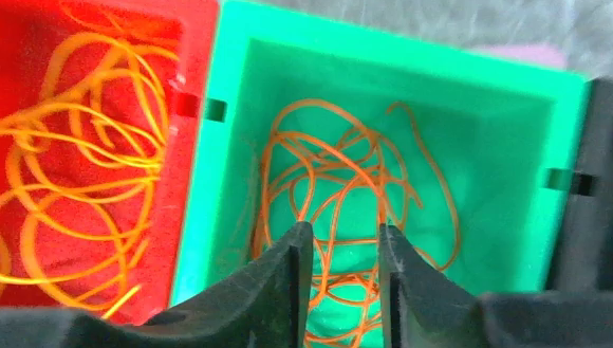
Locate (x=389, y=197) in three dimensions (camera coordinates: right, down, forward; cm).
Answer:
(4.1, 1.1, 22.0)

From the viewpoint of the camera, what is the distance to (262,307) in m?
0.088

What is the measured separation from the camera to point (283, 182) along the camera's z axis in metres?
0.222

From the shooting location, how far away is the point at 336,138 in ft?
0.719

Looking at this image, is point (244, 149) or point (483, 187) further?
point (483, 187)

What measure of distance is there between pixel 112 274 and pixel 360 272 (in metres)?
0.120

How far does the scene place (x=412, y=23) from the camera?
0.219m

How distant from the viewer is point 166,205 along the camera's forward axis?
15.3 centimetres

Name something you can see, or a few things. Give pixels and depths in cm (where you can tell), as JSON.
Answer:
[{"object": "green bin", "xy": [511, 96], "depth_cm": 14.8}, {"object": "yellowish-orange cable", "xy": [44, 191]}, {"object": "tangled orange cable", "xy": [351, 169]}]

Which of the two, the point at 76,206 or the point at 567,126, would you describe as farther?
the point at 76,206

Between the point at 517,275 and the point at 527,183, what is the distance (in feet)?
0.103

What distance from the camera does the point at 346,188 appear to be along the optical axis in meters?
0.217

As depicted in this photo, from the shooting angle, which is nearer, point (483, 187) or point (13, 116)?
point (483, 187)

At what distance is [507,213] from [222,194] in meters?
0.102

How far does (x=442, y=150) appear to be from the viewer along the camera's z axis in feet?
0.711

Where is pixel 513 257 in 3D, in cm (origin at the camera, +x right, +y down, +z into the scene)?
(7.1, 2.9, 15.0)

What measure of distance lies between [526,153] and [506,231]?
1.14 inches

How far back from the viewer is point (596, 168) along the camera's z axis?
5.42 inches
